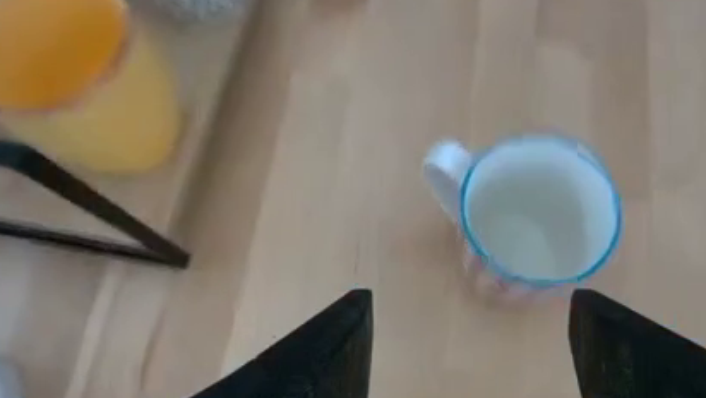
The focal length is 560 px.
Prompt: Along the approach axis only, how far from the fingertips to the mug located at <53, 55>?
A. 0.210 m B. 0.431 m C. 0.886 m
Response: A

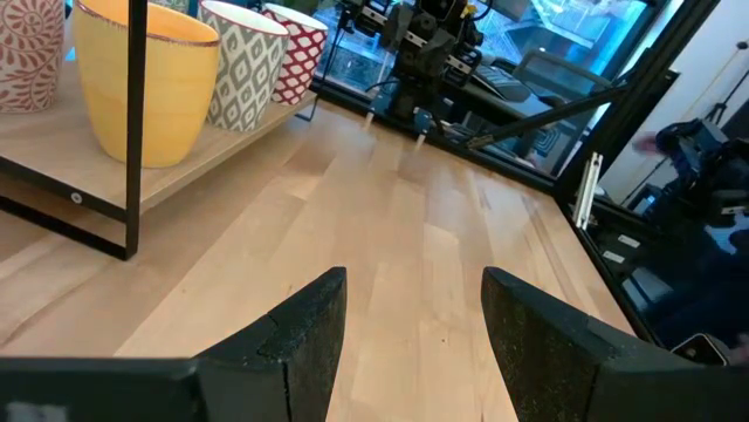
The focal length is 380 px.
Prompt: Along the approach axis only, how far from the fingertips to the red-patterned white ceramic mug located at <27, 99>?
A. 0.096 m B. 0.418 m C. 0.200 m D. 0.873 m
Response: C

